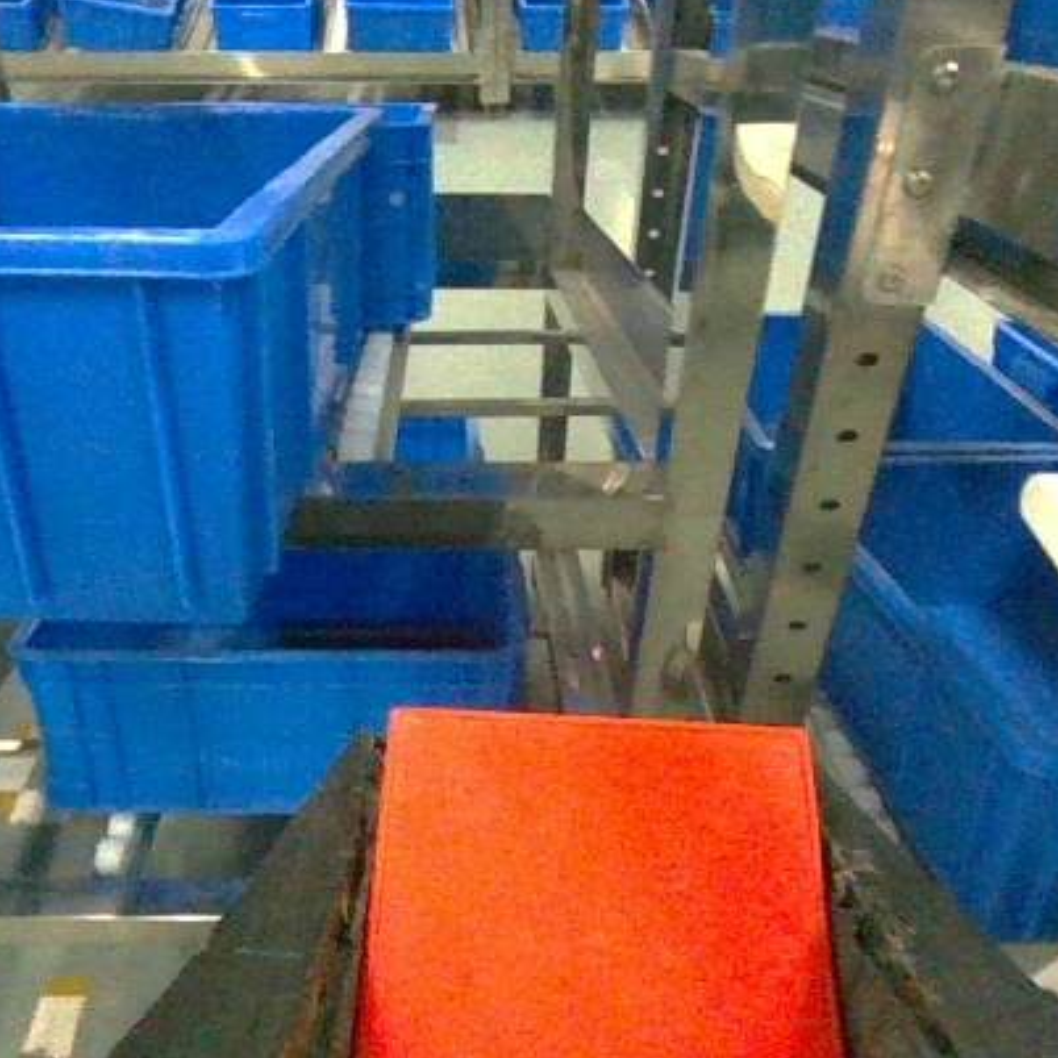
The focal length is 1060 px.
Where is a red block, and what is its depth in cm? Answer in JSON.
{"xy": [601, 946], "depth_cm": 7.8}
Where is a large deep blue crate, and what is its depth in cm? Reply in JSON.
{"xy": [988, 704], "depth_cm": 68.6}
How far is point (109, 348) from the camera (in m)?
0.402
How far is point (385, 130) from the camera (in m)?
0.815
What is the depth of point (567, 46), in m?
1.052
